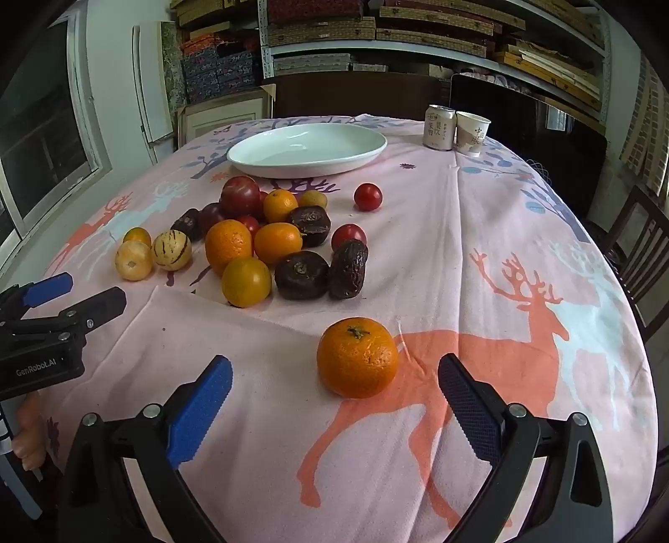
For a two-finger grasp, how wide is the orange located at (356, 355) in metres?
0.042 m

Compare the white plate located at (319, 149) with the orange located at (356, 355): which one is closer to the camera?
the orange

From where this photo was taken, how far away is the paper cup located at (472, 127) in metres?
0.369 m

